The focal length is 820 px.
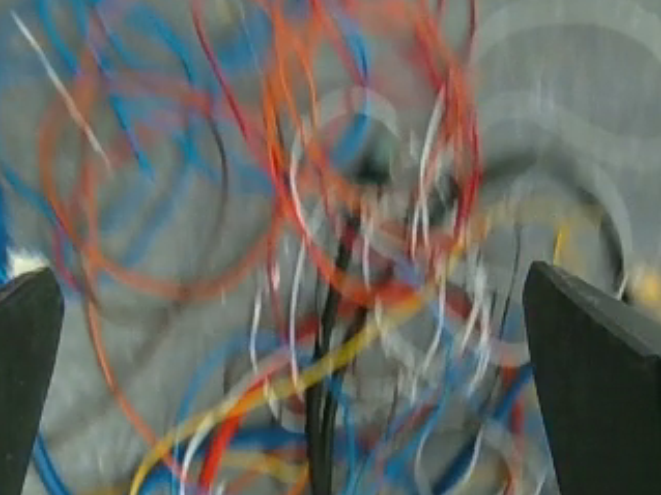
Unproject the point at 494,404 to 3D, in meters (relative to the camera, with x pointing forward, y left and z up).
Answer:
(0.464, -0.091, -0.087)

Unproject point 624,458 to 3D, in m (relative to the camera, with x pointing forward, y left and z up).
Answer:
(0.107, -0.037, -0.027)

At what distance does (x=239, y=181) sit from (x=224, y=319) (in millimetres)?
60

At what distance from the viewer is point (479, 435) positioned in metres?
0.459

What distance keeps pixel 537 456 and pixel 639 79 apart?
0.775ft

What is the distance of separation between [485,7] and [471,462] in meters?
0.246

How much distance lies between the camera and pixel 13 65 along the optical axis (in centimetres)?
28.6

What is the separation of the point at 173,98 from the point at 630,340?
250mm

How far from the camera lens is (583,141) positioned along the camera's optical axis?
47.6 centimetres

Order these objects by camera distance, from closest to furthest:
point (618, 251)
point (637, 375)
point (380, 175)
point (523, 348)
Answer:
point (637, 375) < point (380, 175) < point (523, 348) < point (618, 251)

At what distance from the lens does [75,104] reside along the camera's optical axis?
0.301m

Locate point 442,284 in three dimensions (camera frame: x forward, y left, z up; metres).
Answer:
(0.422, -0.057, -0.019)

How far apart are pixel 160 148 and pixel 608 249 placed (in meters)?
0.302

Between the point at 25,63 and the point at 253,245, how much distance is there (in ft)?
0.400

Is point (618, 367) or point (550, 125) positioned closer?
point (618, 367)

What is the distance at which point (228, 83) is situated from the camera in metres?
0.336

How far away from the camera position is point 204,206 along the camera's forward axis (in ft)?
1.112

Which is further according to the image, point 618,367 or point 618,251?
point 618,251

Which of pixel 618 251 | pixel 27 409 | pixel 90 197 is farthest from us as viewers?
pixel 618 251

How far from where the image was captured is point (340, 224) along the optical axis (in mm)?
376

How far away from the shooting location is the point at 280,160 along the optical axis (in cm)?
35.5

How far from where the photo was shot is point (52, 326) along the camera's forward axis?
0.144 m

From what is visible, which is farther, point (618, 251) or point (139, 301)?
point (618, 251)
